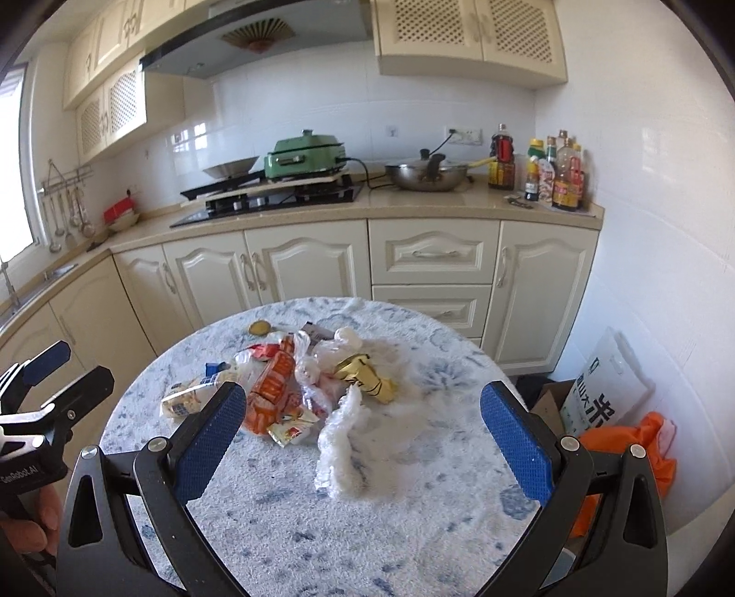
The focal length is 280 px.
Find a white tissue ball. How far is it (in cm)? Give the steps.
Position in the image: (348, 336)
Opposite edges: (336, 330), (362, 344)
Size in pixels = √((362 - 336)² + (344 - 330)²) = 30 px
Real size ≈ 4.0 cm
Distance = focal length × real size / size in pixels = 280 × 4.0 / 30 = 37.3 cm
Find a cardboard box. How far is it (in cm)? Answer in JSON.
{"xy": [552, 397], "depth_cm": 78.4}
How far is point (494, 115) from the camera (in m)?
0.982
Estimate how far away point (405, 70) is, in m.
0.866
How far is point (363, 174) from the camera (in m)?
1.138
